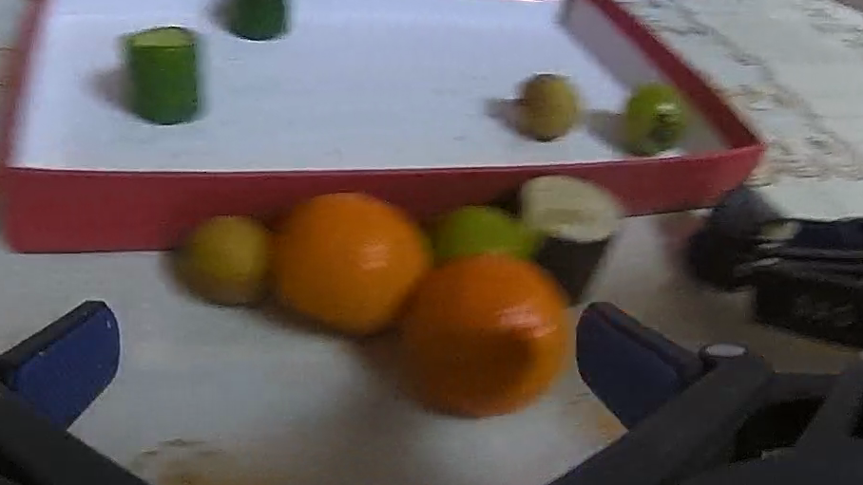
### If we want the orange near [351, 256] and the green fruit near [657, 115] less likely to touch, which way should the green fruit near [657, 115] be nudged sideways in the picture, right or left?
right

### If columns are counted from the image's left edge, is the green fruit near [657, 115]'s column number minus the orange near [351, 256]'s negative or positive?
positive

### In a depth map where nearer surfaces are rendered brighter, which of the green fruit near [657, 115] or the orange near [351, 256] would appear darker?
the green fruit

